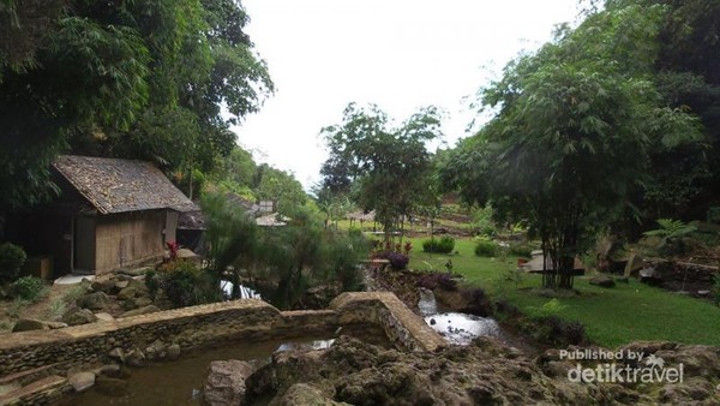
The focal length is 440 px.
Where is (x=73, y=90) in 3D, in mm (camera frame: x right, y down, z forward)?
(-5408, -2120, 8398)

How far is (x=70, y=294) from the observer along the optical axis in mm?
10336

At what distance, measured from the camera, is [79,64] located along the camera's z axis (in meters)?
7.86

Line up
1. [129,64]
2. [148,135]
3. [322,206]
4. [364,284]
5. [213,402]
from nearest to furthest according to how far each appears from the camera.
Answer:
[213,402]
[129,64]
[364,284]
[148,135]
[322,206]

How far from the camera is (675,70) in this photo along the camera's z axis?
702 inches

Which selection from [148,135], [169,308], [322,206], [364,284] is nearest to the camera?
[169,308]

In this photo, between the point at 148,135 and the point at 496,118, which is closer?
the point at 496,118

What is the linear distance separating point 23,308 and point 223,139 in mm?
14465

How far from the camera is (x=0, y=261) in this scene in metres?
10.5

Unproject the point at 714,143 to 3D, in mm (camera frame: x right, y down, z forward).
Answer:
(13699, -2295, 17172)

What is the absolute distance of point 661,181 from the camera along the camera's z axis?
57.9 ft

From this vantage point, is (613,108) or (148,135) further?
(148,135)

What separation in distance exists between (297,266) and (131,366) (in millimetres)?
4590

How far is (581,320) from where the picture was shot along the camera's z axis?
9344 millimetres

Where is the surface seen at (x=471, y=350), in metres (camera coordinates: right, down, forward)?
(1.12, 1.49, 4.49)

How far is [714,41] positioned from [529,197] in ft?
37.5

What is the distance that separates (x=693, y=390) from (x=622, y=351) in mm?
1218

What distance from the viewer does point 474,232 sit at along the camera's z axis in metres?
30.7

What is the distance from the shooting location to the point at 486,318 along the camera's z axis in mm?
11062

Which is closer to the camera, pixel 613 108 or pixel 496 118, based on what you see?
pixel 613 108

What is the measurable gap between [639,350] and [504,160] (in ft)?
24.6

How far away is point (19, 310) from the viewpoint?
370 inches

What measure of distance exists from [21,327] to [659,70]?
2209 centimetres
